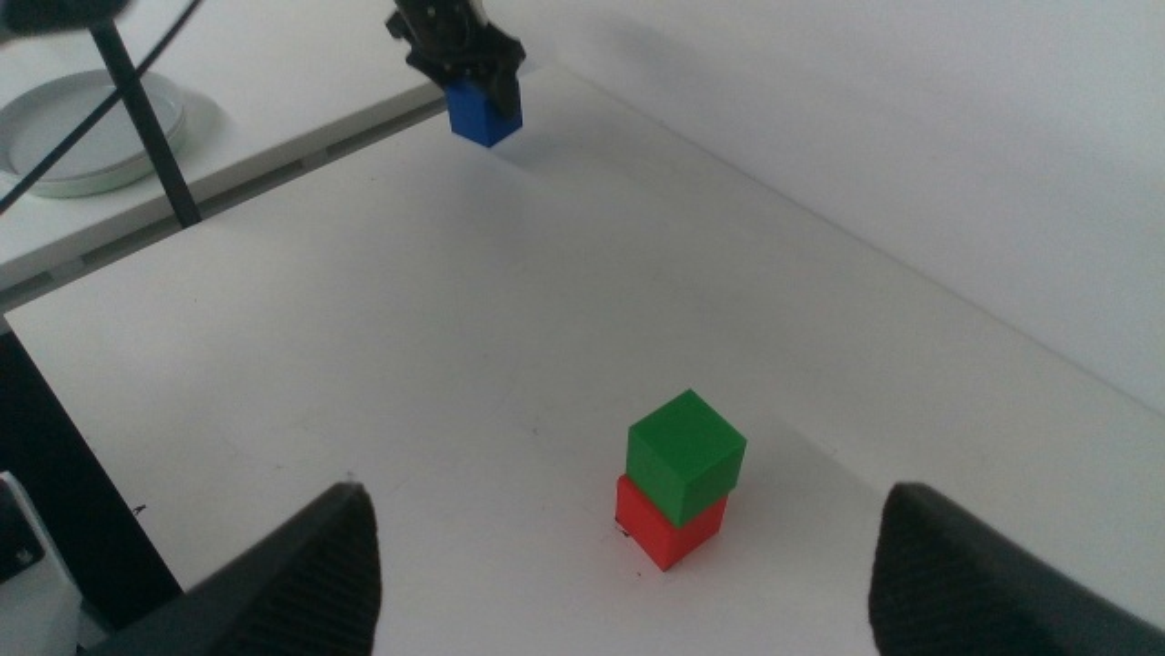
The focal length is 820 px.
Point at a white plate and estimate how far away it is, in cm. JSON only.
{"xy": [102, 164], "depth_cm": 77.6}
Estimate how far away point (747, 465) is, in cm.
58.6
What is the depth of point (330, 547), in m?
0.10
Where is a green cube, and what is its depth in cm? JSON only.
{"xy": [685, 445], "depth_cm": 46.8}
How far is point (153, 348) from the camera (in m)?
0.65
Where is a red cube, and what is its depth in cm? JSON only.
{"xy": [665, 540], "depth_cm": 50.9}
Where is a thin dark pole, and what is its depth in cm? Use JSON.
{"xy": [106, 39], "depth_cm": 61.3}
